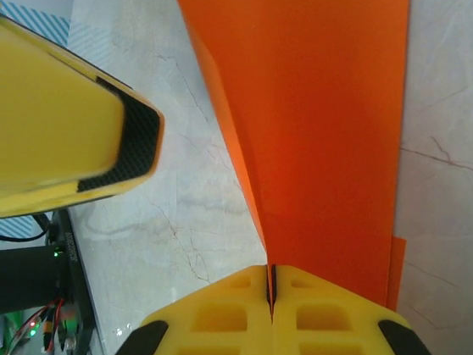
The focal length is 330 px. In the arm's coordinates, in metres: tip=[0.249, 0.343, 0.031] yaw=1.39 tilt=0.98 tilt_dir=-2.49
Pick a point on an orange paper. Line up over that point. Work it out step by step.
Orange paper: pixel (322, 124)
Spot straight below the gripper: (311, 275)
Offset right in the image ~ 0.007 m
Offset up in the image ~ 0.047 m
Image right, in the arm's axes = (cos(yaw), sin(yaw)) = (cos(1.39), sin(1.39)) = (0.180, 0.984)
Image up, in the arm's axes = (-sin(yaw), cos(yaw)) = (-0.984, 0.180)
Move = offset right * image right + offset up * image up = 0.007 * (0.180, 0.984) + 0.047 * (-0.984, 0.180) = (-0.045, 0.015) m
Target = tip + move = (0.249, 0.343) + (-0.045, 0.015) = (0.204, 0.358) m
Length of the move = sqrt((-0.045)**2 + 0.015**2) = 0.047 m
Already lined up (within 0.02 m)? 0.047 >= 0.02, so no
